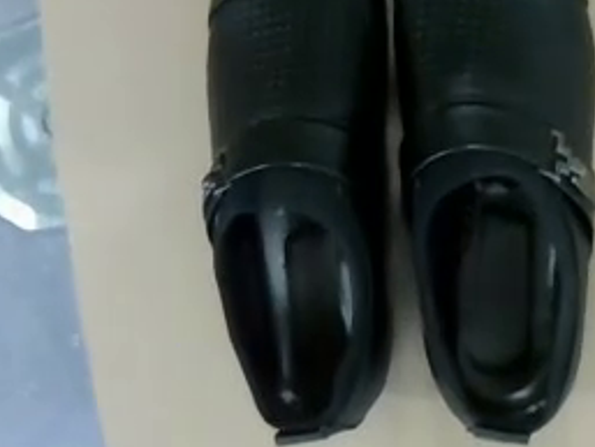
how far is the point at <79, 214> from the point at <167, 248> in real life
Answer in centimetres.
5.6 centimeters
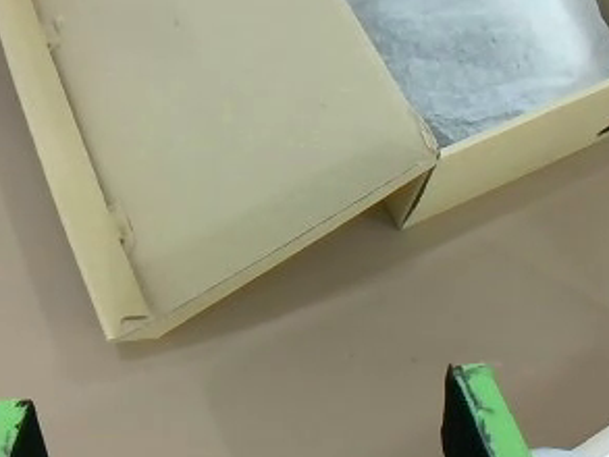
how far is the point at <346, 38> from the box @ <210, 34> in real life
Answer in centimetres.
9.4 centimeters
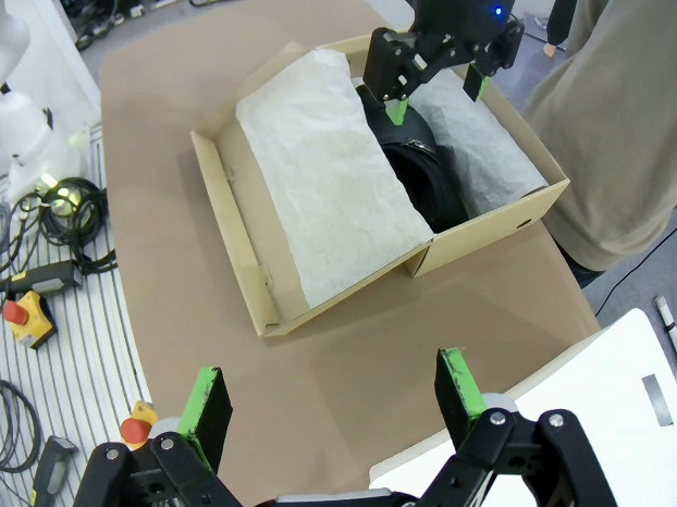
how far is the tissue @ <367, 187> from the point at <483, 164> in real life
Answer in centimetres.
16.3 centimeters
